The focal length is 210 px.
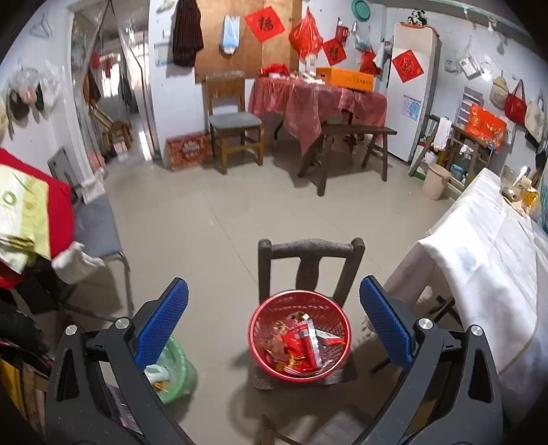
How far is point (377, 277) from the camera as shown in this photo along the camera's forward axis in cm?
98.9

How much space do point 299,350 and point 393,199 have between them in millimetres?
1579

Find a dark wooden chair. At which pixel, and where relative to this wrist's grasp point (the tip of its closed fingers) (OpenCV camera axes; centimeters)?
(309, 245), offset (7.9, 2.2, 33.5)

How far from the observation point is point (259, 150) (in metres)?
1.759

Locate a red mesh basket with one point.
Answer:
[260,329]

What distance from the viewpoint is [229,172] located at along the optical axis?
5.650 ft

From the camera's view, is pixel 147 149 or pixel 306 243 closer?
pixel 306 243

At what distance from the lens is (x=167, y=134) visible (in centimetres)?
164.0

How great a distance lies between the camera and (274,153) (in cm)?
202.1

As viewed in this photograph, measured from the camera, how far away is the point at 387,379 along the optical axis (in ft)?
1.911

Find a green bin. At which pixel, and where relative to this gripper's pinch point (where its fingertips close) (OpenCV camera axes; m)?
(178,369), offset (-0.260, 0.371, 0.289)

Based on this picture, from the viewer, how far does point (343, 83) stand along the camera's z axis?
1212mm

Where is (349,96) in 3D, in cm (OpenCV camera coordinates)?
(52.9, -87.4, 124.9)

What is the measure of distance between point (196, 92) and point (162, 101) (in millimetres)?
317

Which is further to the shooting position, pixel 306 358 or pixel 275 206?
pixel 275 206

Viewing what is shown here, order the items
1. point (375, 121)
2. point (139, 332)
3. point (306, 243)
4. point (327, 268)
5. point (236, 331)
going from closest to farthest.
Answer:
point (139, 332), point (306, 243), point (236, 331), point (327, 268), point (375, 121)

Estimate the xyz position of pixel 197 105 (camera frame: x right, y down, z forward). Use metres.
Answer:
(-0.695, -1.035, 1.623)

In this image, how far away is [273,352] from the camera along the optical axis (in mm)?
402

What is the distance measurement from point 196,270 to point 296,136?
1075mm

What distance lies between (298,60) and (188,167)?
1601mm

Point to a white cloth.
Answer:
(486, 253)
